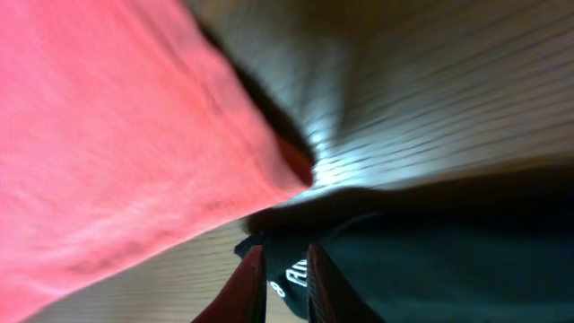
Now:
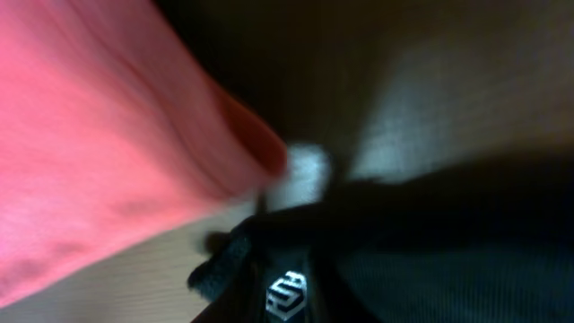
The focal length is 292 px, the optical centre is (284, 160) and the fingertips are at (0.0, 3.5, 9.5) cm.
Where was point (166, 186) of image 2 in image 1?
[241, 192]
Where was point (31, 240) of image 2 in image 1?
[141, 228]
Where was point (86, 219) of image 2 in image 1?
[180, 213]
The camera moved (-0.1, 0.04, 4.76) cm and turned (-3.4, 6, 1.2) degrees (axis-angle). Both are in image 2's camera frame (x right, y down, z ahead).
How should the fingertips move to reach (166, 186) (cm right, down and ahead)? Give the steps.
Match in image 1: (241, 192)
Lens distortion: small
With the camera's turn undone = (241, 192) rotated by (3.4, -6, -1.2) degrees = (210, 176)
Shift in x = 210 − 166 = 44 px
Pixels from centre = 210 − 284 = -74 px
Depth = (focal length × move right − pixels from centre × move ahead) / shift = (292 × (-0.1) − (-74) × 4.76) / 44 = (-29.2 − (-352.24)) / 44 = 323.04 / 44 = 7.3 cm
Right of the camera = (x − centre x) × depth / focal length = (166 − 284) × 7.3 / 292 = -2.9 cm
Down from the camera = (y − centre y) × depth / focal length = (186 − 160) × 7.3 / 292 = 0.6 cm
From the fingertips = (right, down, depth) − fingertips = (-2.9, 0.6, 7.3) − (0.0, 3.5, 9.5) = (-2.9, -2.9, -2.2) cm
Would closing now pinch that exact spot? no
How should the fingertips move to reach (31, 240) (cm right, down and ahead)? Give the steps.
Match in image 1: (141, 228)
Lens distortion: small
With the camera's turn undone = (141, 228) rotated by (3.4, -6, -1.2) degrees = (104, 217)
Shift in x = 104 − 31 = 73 px
Pixels from centre = 104 − 284 = -180 px
Depth = (focal length × move right − pixels from centre × move ahead) / shift = (292 × (-0.1) − (-180) × 4.76) / 73 = (-29.2 − (-856.8)) / 73 = 827.6 / 73 = 11.3 cm
Right of the camera ≈ -9.9 cm
Down from the camera ≈ 3.2 cm
From the fingertips = (right, down, depth) − fingertips = (-9.9, 3.2, 11.3) − (0.0, 3.5, 9.5) = (-9.9, -0.3, 1.8) cm
Would closing now pinch that exact spot? no
